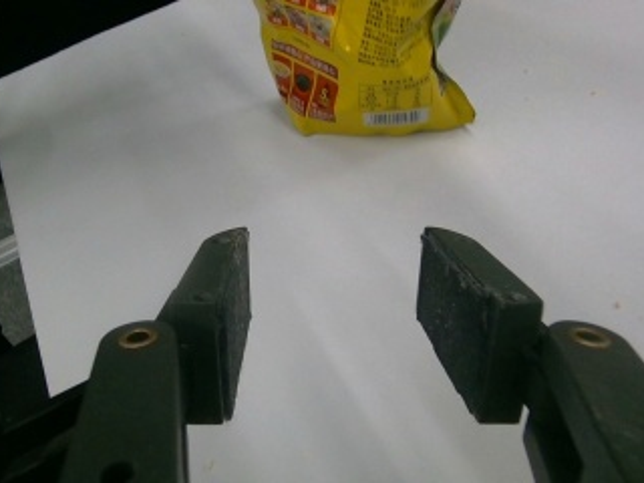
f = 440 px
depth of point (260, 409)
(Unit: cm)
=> 17.5
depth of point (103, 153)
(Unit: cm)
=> 28.0
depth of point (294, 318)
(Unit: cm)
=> 19.7
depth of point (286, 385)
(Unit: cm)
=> 17.9
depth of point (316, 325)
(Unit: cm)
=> 19.4
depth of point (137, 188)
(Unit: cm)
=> 25.8
